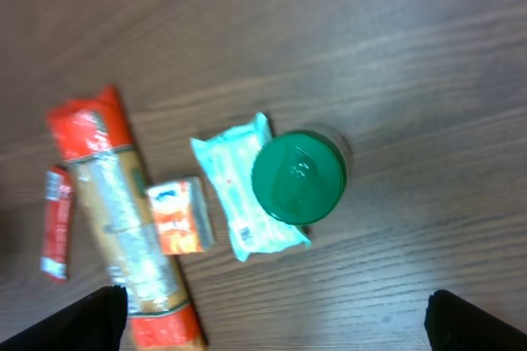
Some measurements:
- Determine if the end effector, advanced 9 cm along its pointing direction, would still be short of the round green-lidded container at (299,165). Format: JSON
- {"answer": true}
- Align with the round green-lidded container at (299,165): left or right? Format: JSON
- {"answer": "right"}
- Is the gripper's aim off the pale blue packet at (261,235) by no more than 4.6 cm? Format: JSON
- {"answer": false}
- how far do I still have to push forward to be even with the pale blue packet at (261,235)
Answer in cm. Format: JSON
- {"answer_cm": 20.1}
